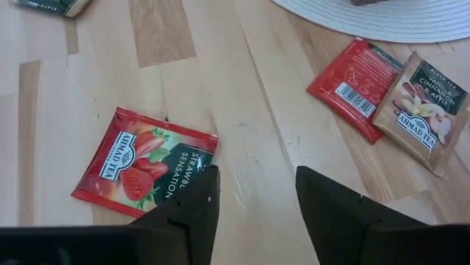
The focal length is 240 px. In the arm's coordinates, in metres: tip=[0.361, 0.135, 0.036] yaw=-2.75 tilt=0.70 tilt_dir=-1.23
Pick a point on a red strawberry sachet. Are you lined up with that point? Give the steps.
Red strawberry sachet: at (143, 162)
Spot straight below the gripper: (248, 187)
Gap right in the image ≈ -0.069 m
Gap up in the image ≈ 0.016 m
Image right, in the arm's axes = (cos(yaw), sin(yaw)) = (cos(-2.75), sin(-2.75)) = (-0.924, -0.382)
Image up, in the arm's axes = (-sin(yaw), cos(yaw)) = (0.382, -0.924)
Move = gap right × image right + gap up × image up = -0.069 × (-0.924, -0.382) + 0.016 × (0.382, -0.924) = (0.070, 0.012) m
Target = tip + move = (0.361, 0.135) + (0.070, 0.012) = (0.431, 0.147) m
Length of the move = √(0.070² + 0.012²) = 0.071 m
Lined up (within 0.02 m)? 0.071 ≥ 0.02, so no
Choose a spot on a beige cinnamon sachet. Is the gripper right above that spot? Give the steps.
Beige cinnamon sachet: at (422, 110)
Spot straight below the gripper: (248, 187)
Gap right in the image ≈ 0.130 m
Gap up in the image ≈ 0.056 m
Image right, in the arm's axes = (cos(yaw), sin(yaw)) = (cos(-2.75), sin(-2.75)) = (-0.924, -0.382)
Image up, in the arm's axes = (-sin(yaw), cos(yaw)) = (0.382, -0.924)
Move = gap right × image right + gap up × image up = 0.130 × (-0.924, -0.382) + 0.056 × (0.382, -0.924) = (-0.099, -0.101) m
Target = tip + move = (0.361, 0.135) + (-0.099, -0.101) = (0.262, 0.034) m
Length of the move = √((-0.099)² + (-0.101)²) = 0.141 m
Lined up (within 0.02 m)? 0.141 ≥ 0.02, so no
